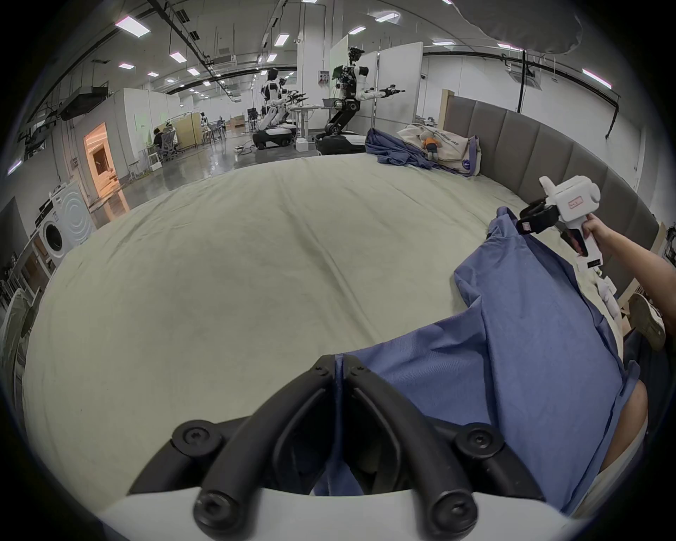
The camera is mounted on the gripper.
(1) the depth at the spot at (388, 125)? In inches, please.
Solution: 95.5
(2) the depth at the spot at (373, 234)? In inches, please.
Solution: 12.0
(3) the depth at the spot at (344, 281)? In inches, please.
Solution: 9.2
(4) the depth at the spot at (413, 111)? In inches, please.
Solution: 74.1
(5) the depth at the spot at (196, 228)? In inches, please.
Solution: 12.5
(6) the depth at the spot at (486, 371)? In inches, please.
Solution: 5.5
